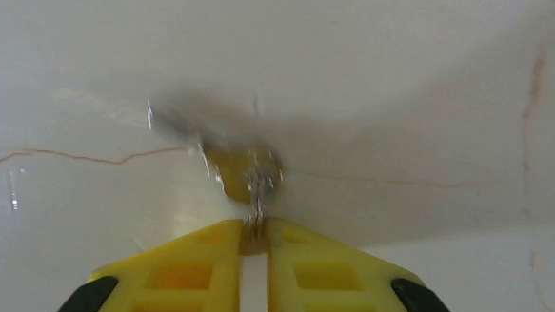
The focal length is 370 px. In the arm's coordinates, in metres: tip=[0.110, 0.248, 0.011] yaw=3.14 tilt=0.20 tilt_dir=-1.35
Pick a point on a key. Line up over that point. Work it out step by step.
Key: at (248, 177)
Where the gripper would land: (253, 238)
Error right in the image ~ -0.001 m
Error up in the image ~ 0.018 m
Image right, in the arm's axes = (cos(yaw), sin(yaw)) = (cos(3.14), sin(3.14)) = (-1.000, 0.002)
Image up, in the arm's axes = (-sin(yaw), cos(yaw)) = (-0.002, -1.000)
Move = error right * image right + error up * image up = -0.001 * (-1.000, 0.002) + 0.018 * (-0.002, -1.000) = (0.001, -0.018) m
New position = tip + move = (0.110, 0.248) + (0.001, -0.018) = (0.111, 0.230) m
Length of the move = sqrt(0.001**2 + (-0.018)**2) = 0.018 m
Lined up to begin with (within 0.02 m)? 0.018 < 0.02, so yes
